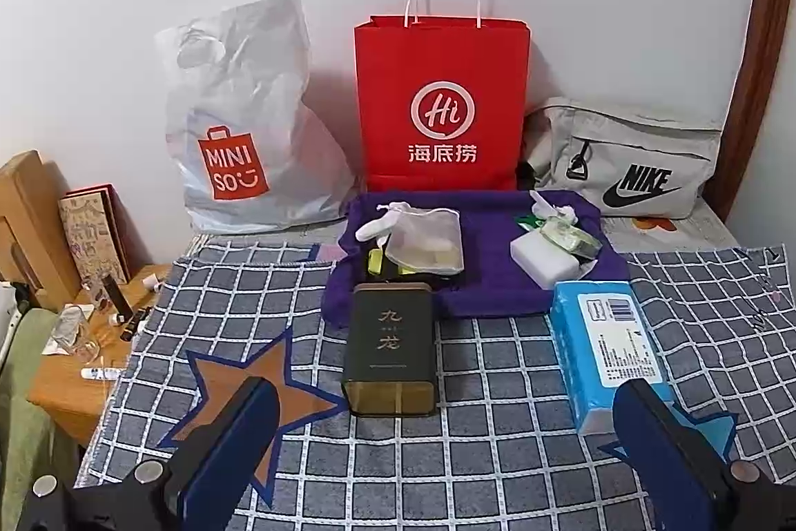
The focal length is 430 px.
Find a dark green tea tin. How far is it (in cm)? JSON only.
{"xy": [391, 351], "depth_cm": 36.1}
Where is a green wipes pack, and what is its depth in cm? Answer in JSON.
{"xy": [567, 237], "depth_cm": 49.5}
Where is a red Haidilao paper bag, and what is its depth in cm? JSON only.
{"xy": [443, 109], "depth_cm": 54.5}
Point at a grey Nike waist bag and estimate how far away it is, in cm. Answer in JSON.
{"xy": [633, 168], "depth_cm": 59.5}
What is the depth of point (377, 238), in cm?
52.4
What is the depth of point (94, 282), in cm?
60.9
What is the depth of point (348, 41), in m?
0.57
